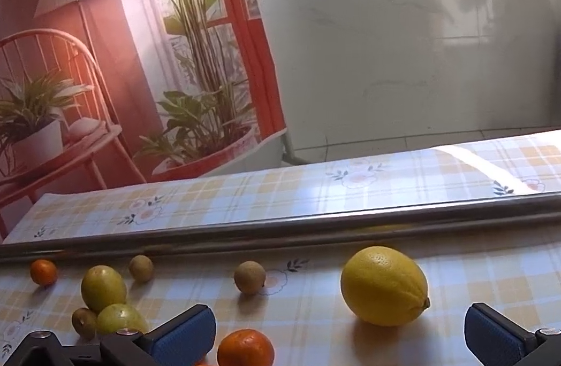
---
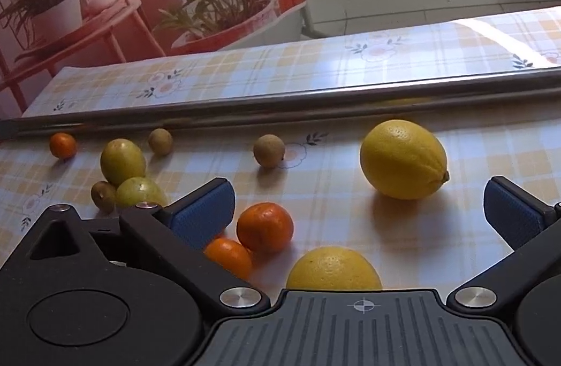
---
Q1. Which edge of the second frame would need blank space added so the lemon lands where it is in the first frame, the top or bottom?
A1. top

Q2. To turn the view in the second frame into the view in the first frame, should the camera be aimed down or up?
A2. up

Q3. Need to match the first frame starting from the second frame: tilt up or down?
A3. up

